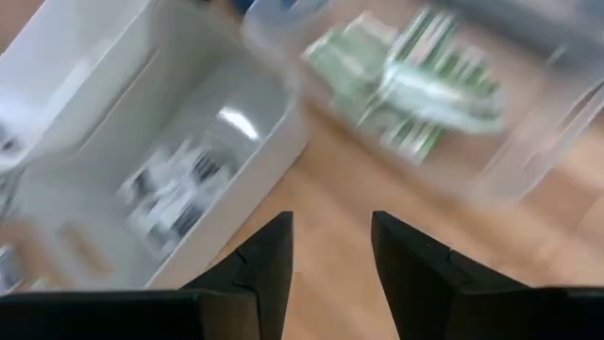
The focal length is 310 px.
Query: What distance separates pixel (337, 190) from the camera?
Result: I'd estimate 24.8 centimetres.
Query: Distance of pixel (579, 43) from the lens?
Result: Maybe 20.3 centimetres.
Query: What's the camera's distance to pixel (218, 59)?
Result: Its depth is about 28.0 centimetres.
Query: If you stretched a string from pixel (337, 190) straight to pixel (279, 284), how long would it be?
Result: Estimated: 17.3 centimetres.
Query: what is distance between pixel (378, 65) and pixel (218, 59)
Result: Approximately 14.5 centimetres.
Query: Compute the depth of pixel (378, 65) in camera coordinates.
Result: I'd estimate 23.9 centimetres.
